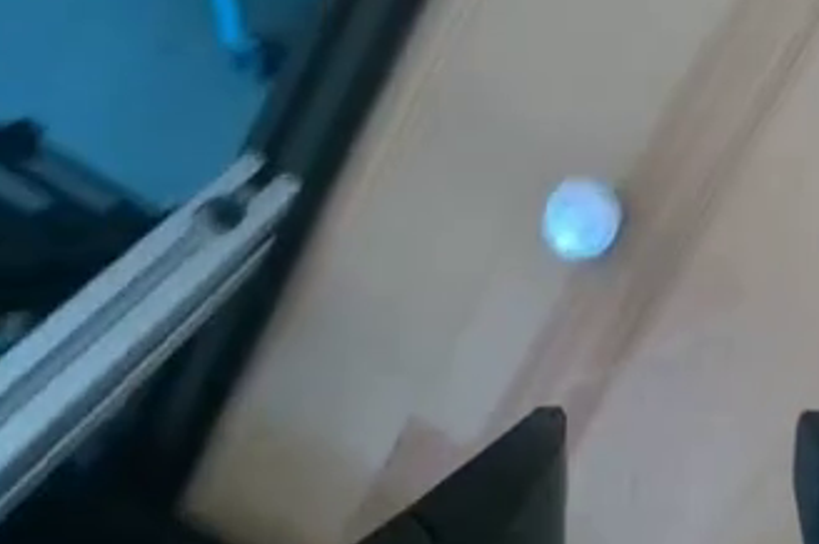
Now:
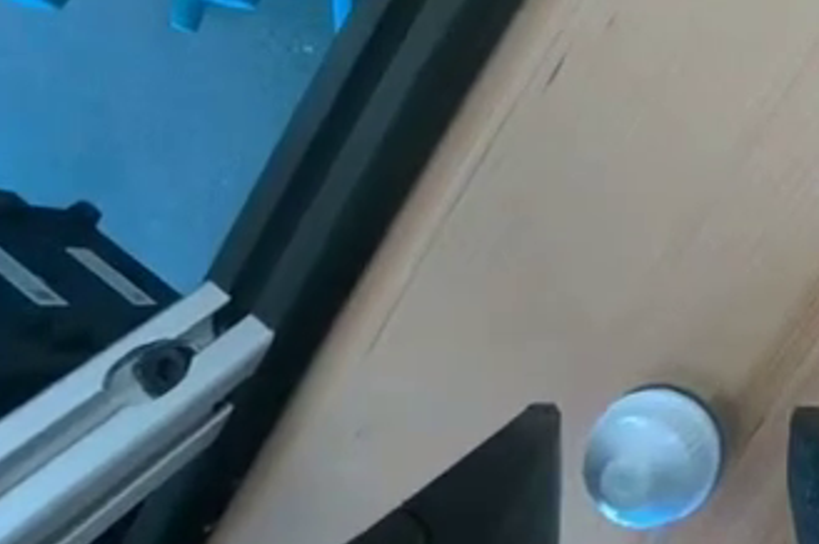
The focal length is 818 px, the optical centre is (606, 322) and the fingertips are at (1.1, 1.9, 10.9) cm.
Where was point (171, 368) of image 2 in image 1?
[225, 215]
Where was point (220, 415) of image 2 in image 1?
[268, 242]
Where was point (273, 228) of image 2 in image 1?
[291, 109]
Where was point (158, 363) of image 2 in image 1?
[216, 212]
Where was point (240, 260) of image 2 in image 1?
[268, 134]
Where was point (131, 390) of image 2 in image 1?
[204, 231]
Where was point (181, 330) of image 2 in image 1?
[231, 189]
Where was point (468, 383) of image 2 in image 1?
[448, 201]
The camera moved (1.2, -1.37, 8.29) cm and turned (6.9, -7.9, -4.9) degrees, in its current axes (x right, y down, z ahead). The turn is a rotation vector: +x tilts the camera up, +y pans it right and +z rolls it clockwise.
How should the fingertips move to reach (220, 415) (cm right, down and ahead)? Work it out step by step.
In image 1: (268, 242)
Lens distortion: small
Corrected for the turn = (268, 242) rotated by (-6.9, 7.9, 4.9) degrees = (399, 320)
Shift in x = 399 − 220 = 179 px
Pixels from centre = 399 − 606 = -207 px
Depth = (focal length × move right − pixels from centre × move ahead) ÷ shift = (818 × 1.2 − (-207) × 8.29) ÷ 179 = (981.6 − (-1716.03)) ÷ 179 = 2697.63 ÷ 179 = 15.1 cm
Right of the camera = (x − centre x) × depth ÷ focal length = (220 − 606) × 15.1 ÷ 818 = -7.1 cm
Down from the camera = (y − centre y) × depth ÷ focal length = (415 − 322) × 15.1 ÷ 818 = 1.7 cm
From the fingertips = (right, down, depth) − fingertips = (-7.1, 1.7, 15.1) − (1.1, 1.9, 10.9) = (-8.2, -0.2, 4.2) cm
Between the fingers? no
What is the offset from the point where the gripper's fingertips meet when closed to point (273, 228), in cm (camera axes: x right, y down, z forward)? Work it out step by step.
In image 1: (291, 109)
Lens distortion: small
Corrected for the turn = (291, 109) rotated by (-6.9, 7.9, 4.9) degrees = (434, 198)
Shift in x = 434 − 273 = 161 px
Pixels from centre = 434 − 606 = -172 px
Depth = (focal length × move right − pixels from centre × move ahead) ÷ shift = (818 × 1.2 − (-172) × 8.29) ÷ 161 = (981.6 − (-1425.88)) ÷ 161 = 2407.48 ÷ 161 = 15.0 cm
Right of the camera = (x − centre x) × depth ÷ focal length = (273 − 606) × 15.0 ÷ 818 = -6.1 cm
Down from the camera = (y − centre y) × depth ÷ focal length = (228 − 322) × 15.0 ÷ 818 = -1.7 cm
From the fingertips = (right, down, depth) − fingertips = (-6.1, -1.7, 15.0) − (1.1, 1.9, 10.9) = (-7.2, -3.6, 4.1) cm
Between the fingers? no
